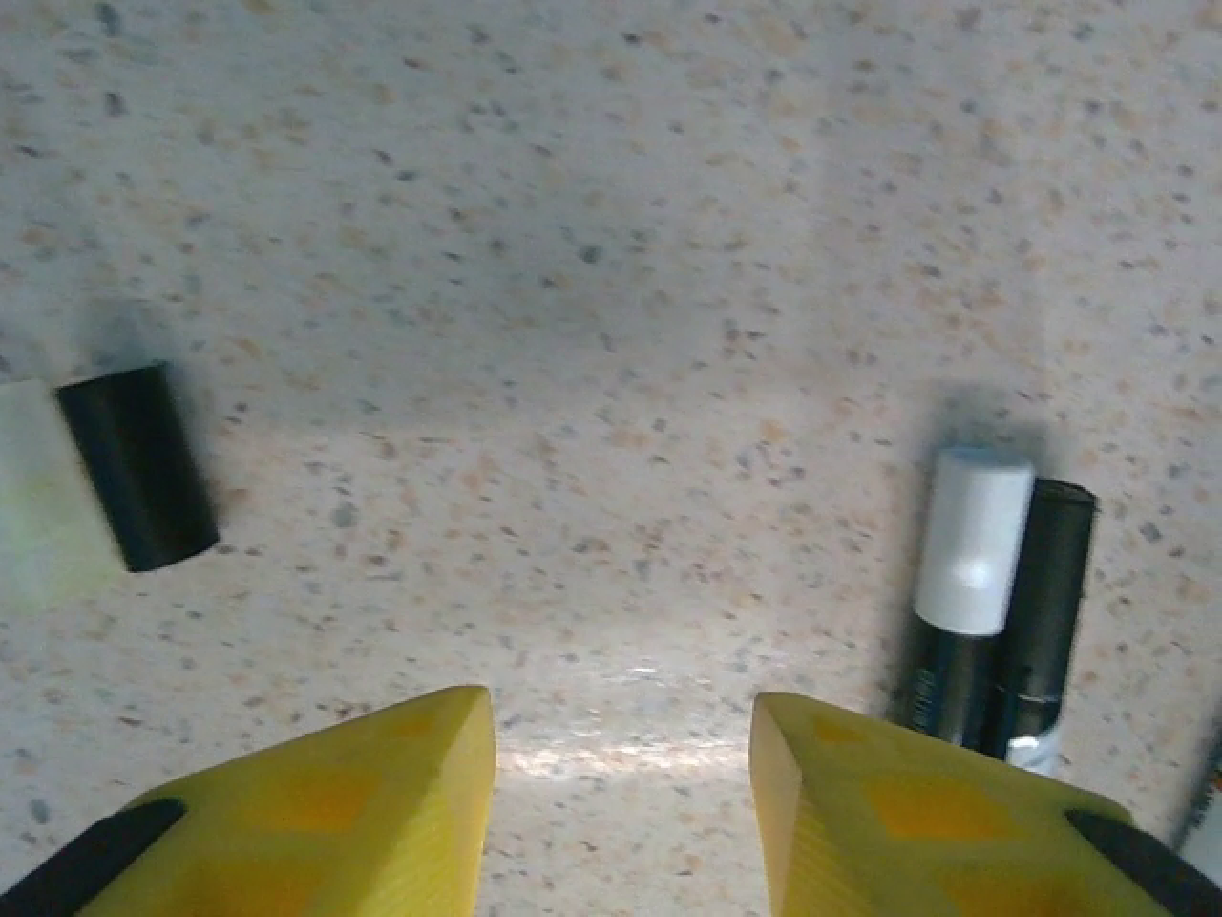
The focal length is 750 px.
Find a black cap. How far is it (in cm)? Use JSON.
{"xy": [121, 415], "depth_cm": 11.3}
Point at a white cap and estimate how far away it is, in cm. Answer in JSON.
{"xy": [982, 486], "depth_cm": 12.5}
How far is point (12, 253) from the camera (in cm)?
11.7
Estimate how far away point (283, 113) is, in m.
0.12
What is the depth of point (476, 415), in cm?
12.9
